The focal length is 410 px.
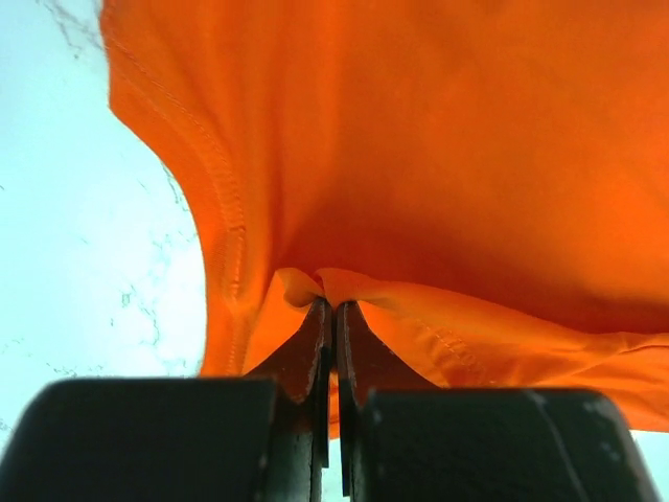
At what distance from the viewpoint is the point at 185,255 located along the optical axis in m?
0.215

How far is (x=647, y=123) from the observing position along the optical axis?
0.168 metres

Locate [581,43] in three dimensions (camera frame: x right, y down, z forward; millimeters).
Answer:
(92, -80, 154)

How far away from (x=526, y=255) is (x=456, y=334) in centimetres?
5.2

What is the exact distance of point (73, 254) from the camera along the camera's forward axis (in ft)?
0.716

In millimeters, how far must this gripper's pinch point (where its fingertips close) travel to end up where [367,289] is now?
34

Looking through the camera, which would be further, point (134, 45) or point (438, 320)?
point (438, 320)

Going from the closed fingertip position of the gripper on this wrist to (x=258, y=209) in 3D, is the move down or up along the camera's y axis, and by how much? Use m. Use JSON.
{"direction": "up", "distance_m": 0.038}

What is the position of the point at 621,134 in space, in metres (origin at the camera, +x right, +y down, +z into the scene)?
(0.119, -0.050, 0.171)

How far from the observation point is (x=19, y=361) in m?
0.262

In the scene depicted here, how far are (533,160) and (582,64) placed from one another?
40 mm

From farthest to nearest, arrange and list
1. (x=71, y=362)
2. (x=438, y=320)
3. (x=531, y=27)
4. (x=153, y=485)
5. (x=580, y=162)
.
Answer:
(x=71, y=362), (x=438, y=320), (x=580, y=162), (x=531, y=27), (x=153, y=485)

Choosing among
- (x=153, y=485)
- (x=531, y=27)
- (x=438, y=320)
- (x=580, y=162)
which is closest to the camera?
(x=153, y=485)

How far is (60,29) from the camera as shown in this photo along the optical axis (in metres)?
0.164

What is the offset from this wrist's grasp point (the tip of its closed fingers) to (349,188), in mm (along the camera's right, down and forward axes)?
(6, -48, 37)

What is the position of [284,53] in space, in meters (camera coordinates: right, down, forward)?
(-0.022, -0.078, 0.160)

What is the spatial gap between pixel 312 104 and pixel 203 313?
5.26 inches

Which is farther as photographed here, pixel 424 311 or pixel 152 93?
pixel 424 311

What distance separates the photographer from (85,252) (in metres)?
0.217

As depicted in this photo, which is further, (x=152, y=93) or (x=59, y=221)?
(x=59, y=221)

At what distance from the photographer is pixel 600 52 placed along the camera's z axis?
0.155 m

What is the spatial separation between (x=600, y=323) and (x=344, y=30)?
193 millimetres

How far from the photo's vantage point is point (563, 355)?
0.217 m

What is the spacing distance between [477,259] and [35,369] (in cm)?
28.4

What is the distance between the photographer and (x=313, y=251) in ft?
0.652

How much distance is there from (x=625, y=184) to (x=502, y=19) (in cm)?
9.3

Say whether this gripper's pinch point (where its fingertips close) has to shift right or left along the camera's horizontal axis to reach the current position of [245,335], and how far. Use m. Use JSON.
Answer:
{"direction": "left", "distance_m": 0.050}
